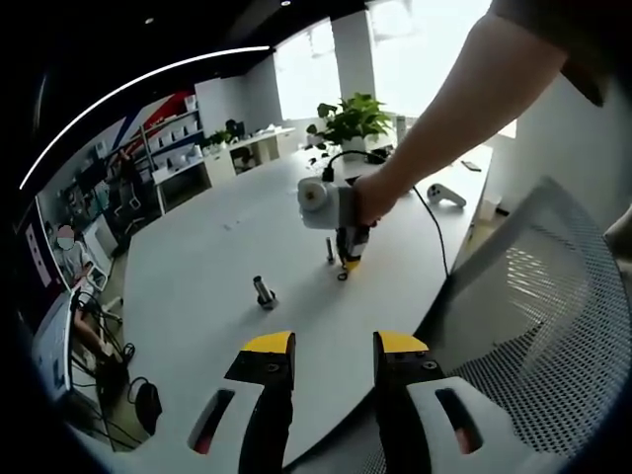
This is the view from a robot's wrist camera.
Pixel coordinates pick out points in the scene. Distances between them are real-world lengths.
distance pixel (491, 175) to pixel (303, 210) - 248 cm
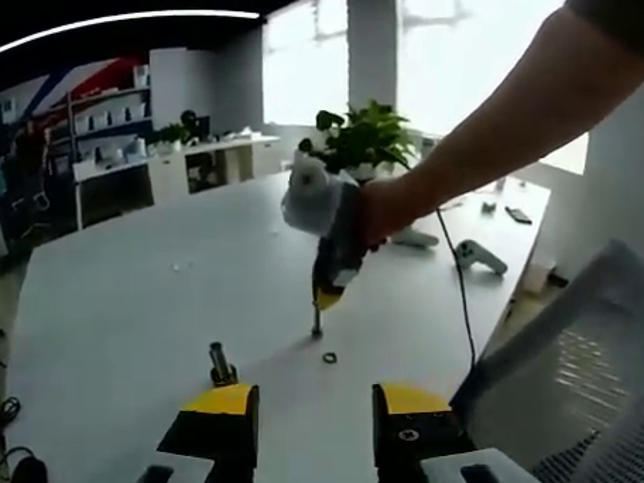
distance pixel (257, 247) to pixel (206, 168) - 386 cm
